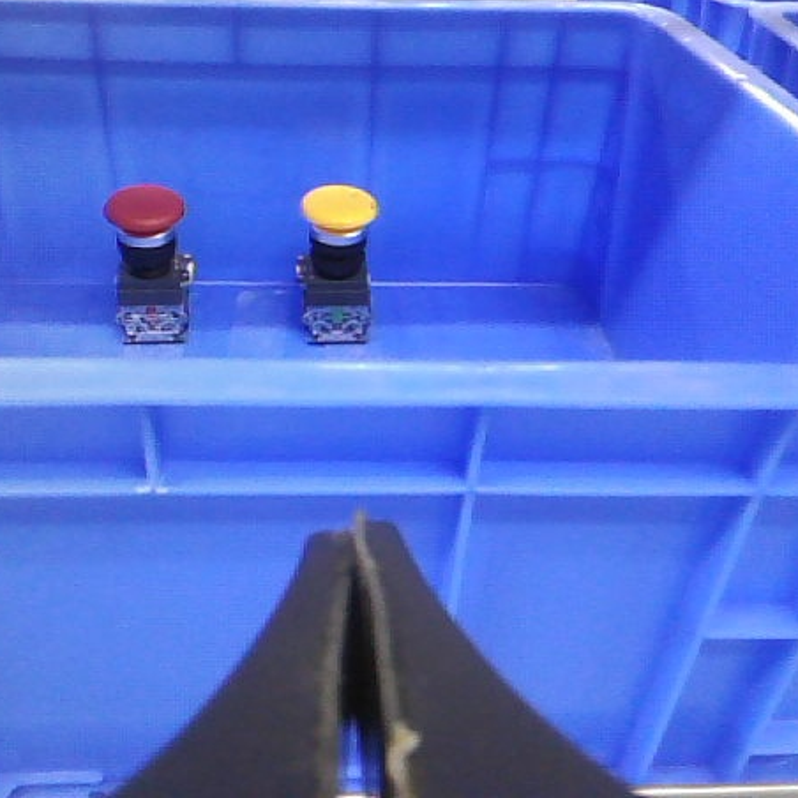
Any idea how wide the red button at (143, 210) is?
My estimate is 3.5 centimetres.

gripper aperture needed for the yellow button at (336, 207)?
roughly 3.4 centimetres

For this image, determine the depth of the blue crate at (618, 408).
Looks like 17.0 centimetres.

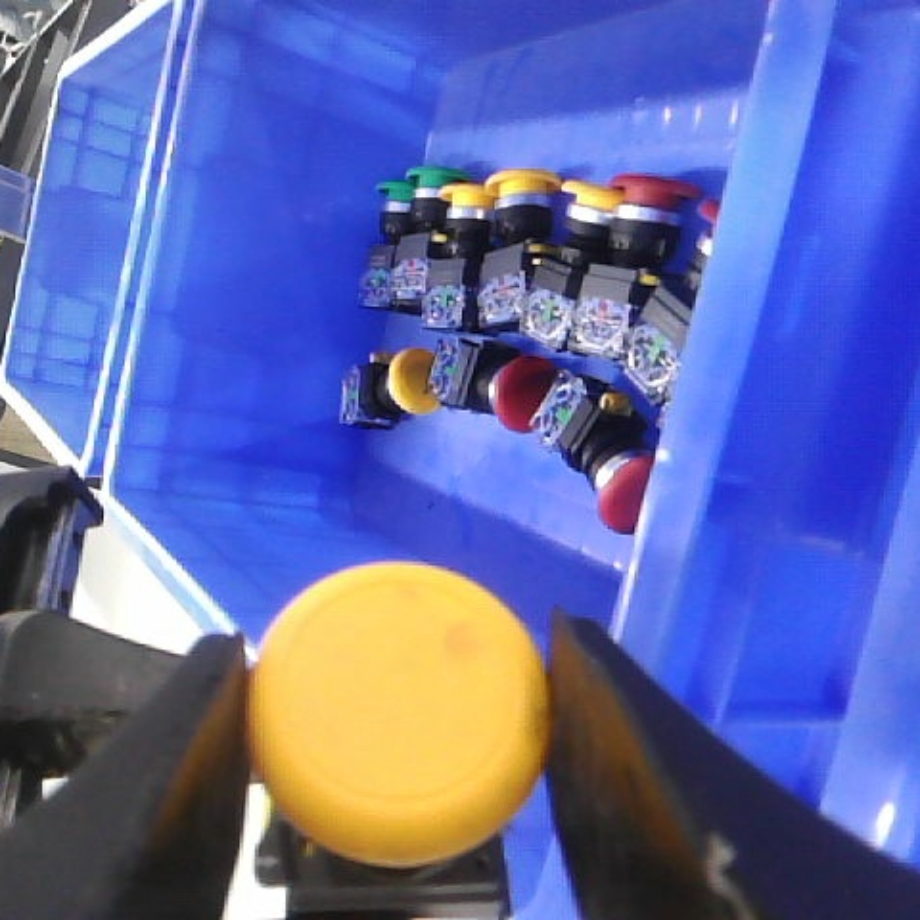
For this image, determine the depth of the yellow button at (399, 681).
Looks like 10.1 centimetres.

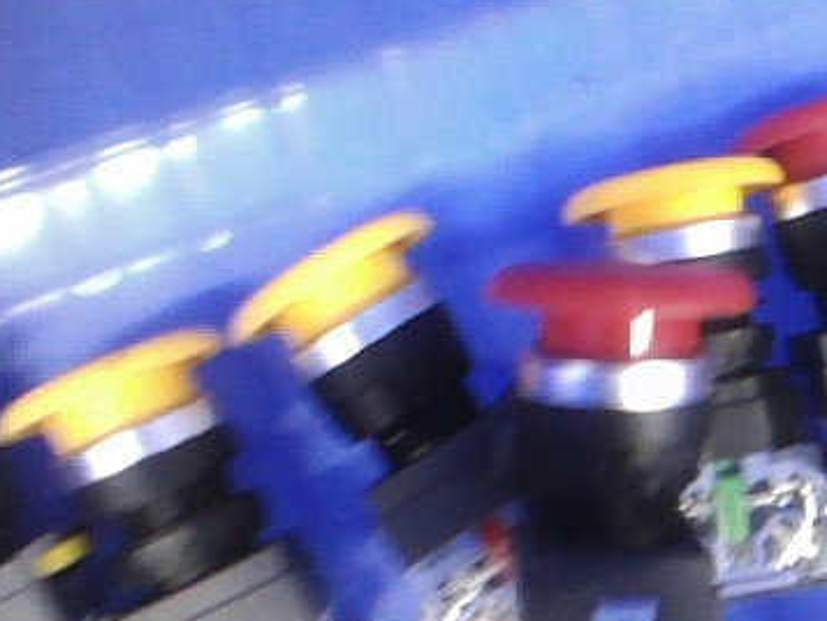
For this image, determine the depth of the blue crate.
Looks like 20.9 centimetres.

